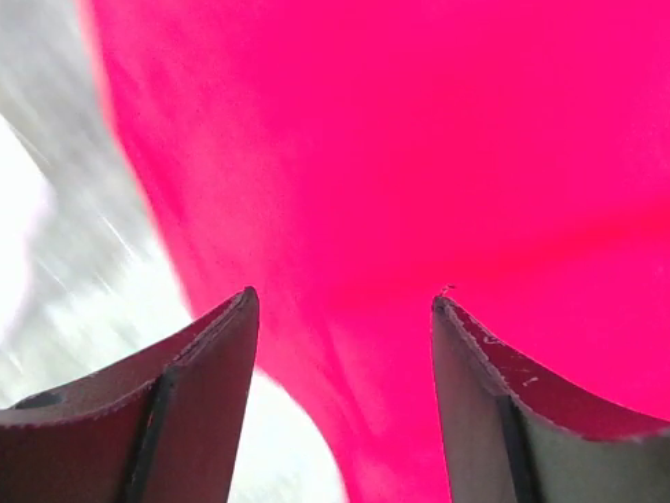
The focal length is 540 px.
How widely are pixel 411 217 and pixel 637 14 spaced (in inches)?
5.66

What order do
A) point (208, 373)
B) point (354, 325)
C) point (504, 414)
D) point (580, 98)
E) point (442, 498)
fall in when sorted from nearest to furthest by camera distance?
point (504, 414), point (208, 373), point (580, 98), point (354, 325), point (442, 498)

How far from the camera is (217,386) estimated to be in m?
0.11

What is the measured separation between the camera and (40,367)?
1.009ft

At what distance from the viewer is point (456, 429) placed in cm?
11.0

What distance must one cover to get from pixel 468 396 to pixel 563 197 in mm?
199

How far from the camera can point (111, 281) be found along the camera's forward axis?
0.29 meters

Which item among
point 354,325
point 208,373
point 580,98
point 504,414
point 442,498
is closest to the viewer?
point 504,414

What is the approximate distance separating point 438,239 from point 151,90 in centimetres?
15.9

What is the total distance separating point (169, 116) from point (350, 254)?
0.368ft

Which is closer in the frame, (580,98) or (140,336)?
(580,98)

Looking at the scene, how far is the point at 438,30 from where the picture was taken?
0.813 ft

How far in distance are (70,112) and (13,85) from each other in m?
0.03

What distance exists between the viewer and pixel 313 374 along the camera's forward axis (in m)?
0.30

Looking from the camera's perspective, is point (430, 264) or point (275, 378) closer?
point (430, 264)

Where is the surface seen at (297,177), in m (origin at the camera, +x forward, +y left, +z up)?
(0.269, 0.019, 0.037)

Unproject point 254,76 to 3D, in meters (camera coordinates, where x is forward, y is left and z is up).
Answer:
(0.256, 0.038, 0.083)

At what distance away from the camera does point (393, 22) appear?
24.8 cm

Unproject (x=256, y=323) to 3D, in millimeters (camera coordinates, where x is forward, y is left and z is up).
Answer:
(149, 22, -20)

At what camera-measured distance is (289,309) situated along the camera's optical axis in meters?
0.29

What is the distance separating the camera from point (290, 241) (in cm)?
27.9

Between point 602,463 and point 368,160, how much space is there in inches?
9.05

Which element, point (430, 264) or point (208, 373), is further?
point (430, 264)
